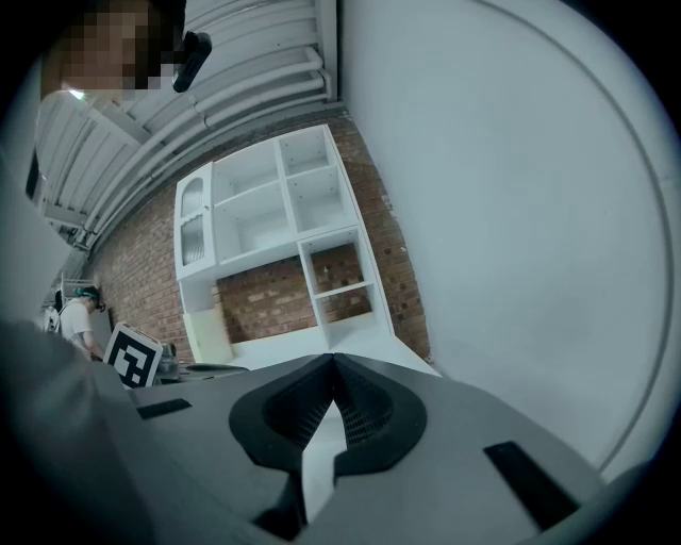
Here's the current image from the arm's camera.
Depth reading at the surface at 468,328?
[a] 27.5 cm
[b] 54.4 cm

b

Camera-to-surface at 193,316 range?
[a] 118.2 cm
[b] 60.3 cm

b

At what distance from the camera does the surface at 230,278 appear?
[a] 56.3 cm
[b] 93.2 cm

b

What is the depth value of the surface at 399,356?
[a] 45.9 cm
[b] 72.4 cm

a

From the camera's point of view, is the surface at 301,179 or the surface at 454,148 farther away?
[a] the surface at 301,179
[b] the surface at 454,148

a

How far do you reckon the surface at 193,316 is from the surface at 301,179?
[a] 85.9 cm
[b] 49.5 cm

a

